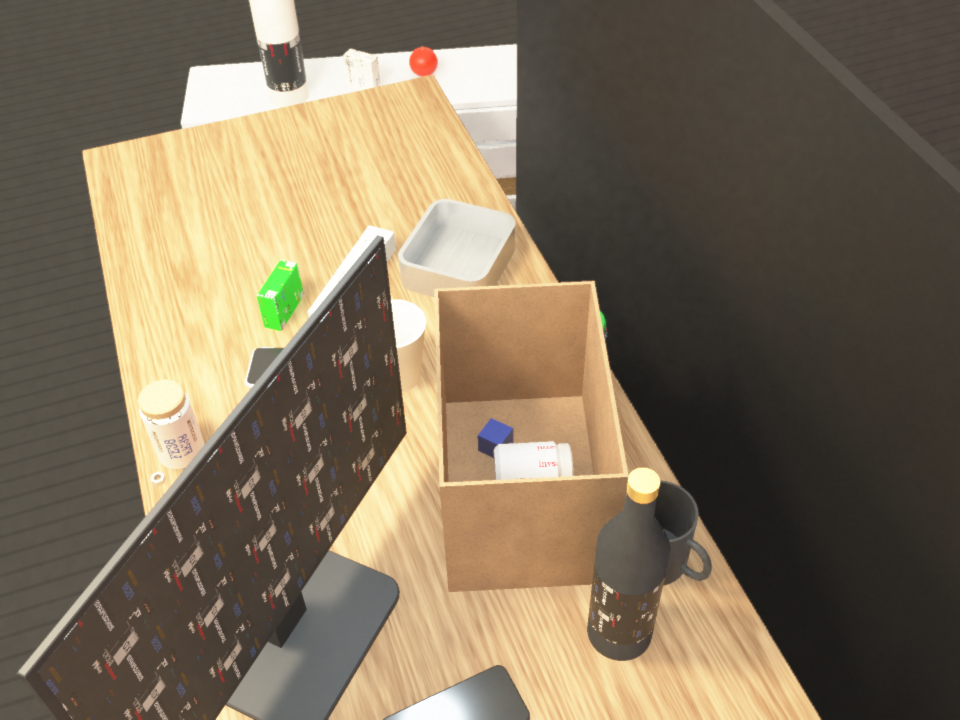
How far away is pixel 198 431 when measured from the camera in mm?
1382

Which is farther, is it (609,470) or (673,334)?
(673,334)

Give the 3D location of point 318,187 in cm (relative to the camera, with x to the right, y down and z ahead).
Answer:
(-27.7, -29.6, 179.2)

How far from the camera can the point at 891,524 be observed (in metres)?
1.24

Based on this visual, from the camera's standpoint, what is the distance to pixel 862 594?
1345 millimetres

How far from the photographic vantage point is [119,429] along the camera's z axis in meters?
2.32

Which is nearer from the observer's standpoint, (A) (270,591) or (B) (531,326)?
(A) (270,591)

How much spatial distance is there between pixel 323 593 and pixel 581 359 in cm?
45.5

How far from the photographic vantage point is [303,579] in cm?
117.7

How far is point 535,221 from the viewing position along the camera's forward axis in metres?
2.24

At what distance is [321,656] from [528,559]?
0.861 ft

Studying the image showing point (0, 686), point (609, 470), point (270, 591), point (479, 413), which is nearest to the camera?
point (270, 591)

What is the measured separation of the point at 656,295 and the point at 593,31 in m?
0.44

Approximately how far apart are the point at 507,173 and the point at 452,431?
1.11 m

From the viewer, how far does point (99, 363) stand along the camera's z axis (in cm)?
245.8

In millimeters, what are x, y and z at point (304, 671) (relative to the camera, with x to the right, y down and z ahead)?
(-200, 354, 1187)

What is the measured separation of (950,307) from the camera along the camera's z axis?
3.381 ft
